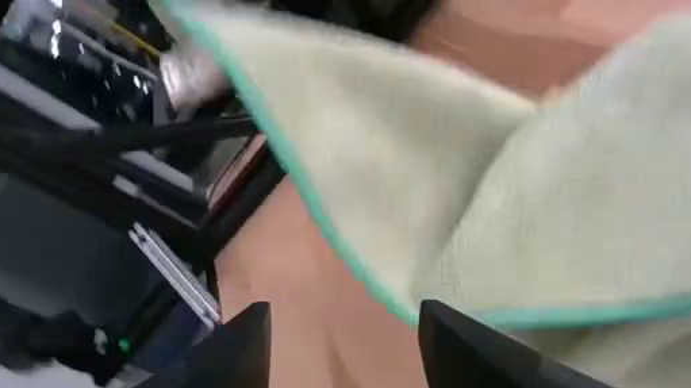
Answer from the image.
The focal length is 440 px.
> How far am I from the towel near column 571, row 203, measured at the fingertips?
11.1 cm
